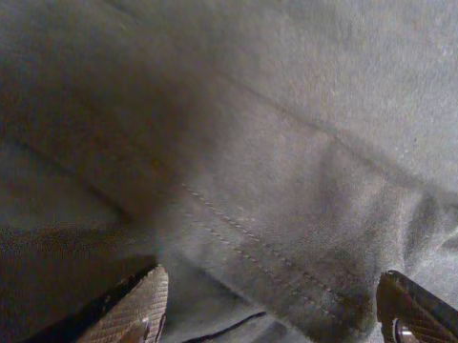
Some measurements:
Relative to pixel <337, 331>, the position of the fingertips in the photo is higher.
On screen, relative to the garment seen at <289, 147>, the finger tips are lower.
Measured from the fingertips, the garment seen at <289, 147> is 50 mm away.
